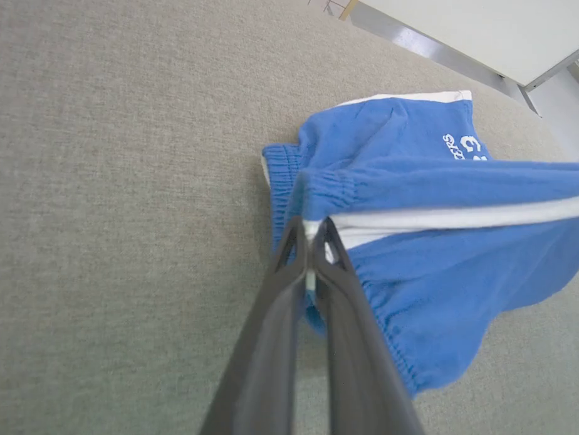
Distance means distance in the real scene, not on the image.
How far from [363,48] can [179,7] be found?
0.617 feet

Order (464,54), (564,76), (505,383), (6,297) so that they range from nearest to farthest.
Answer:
(6,297)
(505,383)
(464,54)
(564,76)

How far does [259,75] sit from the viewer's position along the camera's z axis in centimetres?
21.9

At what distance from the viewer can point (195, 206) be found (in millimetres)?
164

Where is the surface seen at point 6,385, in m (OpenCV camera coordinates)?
(-0.104, 0.062, 0.113)

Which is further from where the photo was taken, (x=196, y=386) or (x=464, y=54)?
(x=464, y=54)

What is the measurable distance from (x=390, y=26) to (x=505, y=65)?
65.2 centimetres

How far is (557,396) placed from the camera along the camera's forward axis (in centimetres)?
26.2

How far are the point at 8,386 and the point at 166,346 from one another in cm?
5.6

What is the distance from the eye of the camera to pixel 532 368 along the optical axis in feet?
0.825

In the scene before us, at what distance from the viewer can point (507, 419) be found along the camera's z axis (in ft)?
0.731

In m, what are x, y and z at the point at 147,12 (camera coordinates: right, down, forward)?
(-0.094, -0.135, 0.197)

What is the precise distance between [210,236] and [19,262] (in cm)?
7.8

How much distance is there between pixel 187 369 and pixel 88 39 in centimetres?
18.5

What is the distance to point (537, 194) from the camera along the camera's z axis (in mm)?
151

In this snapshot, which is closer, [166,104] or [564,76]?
[166,104]

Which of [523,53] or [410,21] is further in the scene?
[523,53]

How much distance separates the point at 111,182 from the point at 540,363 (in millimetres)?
356

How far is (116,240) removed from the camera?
0.143 metres

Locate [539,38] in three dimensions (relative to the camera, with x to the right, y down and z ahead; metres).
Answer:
(1.020, -0.730, 1.150)

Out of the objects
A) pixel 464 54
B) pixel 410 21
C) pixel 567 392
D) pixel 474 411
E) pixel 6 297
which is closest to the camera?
pixel 6 297

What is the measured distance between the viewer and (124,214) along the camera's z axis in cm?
14.8

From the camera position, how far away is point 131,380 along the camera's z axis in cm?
13.0
